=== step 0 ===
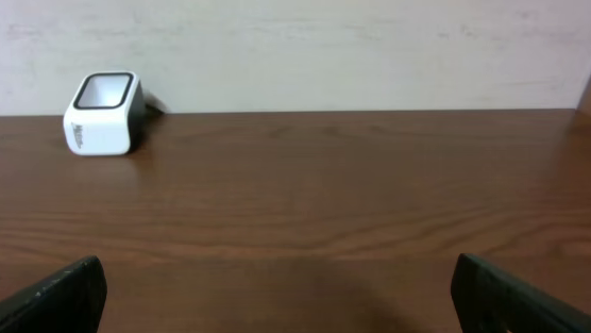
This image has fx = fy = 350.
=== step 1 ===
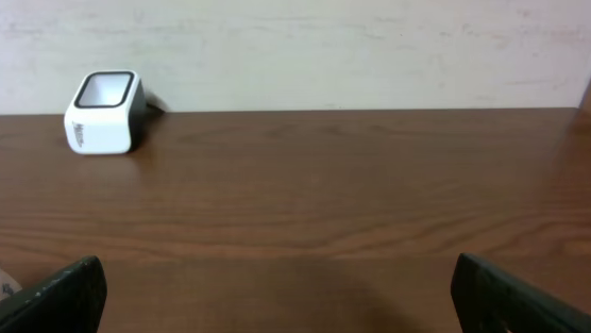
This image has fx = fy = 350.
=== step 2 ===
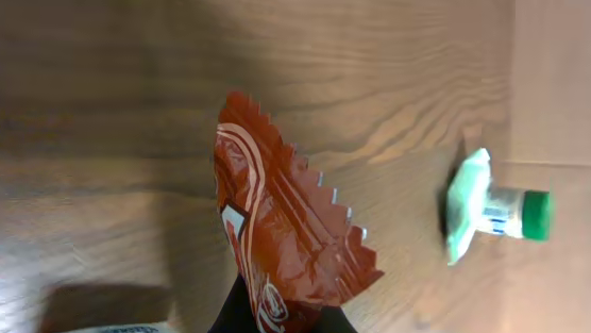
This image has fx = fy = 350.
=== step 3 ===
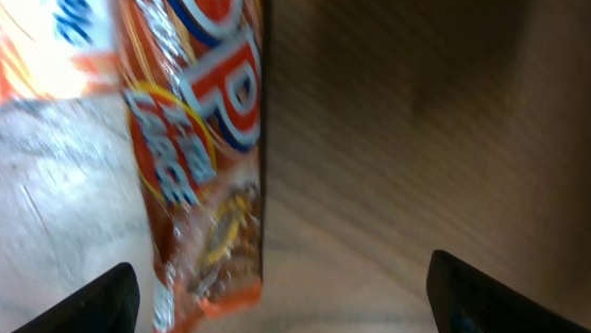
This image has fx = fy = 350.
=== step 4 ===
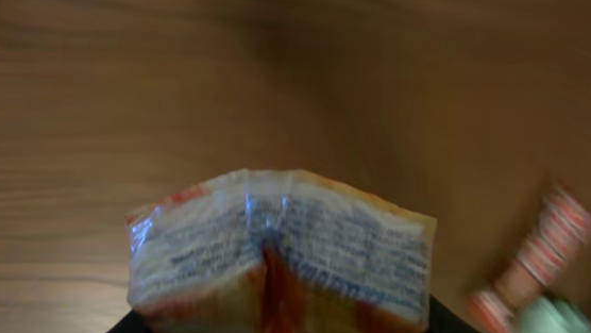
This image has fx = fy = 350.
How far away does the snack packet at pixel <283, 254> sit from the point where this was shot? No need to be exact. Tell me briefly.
Roughly 6 centimetres.
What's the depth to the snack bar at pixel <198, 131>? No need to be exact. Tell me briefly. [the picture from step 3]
Somewhere near 9 centimetres.
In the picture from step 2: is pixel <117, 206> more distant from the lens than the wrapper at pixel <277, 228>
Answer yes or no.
Yes
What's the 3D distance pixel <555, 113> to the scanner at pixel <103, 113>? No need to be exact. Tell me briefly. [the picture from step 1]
Just about 70 centimetres.
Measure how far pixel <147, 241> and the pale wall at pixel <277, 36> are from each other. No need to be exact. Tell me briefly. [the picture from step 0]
Somewhere around 37 centimetres.
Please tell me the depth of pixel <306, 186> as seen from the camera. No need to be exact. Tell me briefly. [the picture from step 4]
7 centimetres, roughly.
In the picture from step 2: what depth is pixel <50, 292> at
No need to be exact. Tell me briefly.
Looks like 13 centimetres.
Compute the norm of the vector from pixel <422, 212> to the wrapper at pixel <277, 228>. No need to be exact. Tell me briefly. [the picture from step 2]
Approximately 35 centimetres.
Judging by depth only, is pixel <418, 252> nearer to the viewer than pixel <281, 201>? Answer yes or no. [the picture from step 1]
Yes
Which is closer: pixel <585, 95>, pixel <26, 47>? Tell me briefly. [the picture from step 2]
I'd say pixel <26, 47>.
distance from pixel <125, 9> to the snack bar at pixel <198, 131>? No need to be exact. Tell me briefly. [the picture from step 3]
Approximately 3 centimetres.
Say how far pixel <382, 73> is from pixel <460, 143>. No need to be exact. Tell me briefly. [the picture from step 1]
Straight line: 17 centimetres.
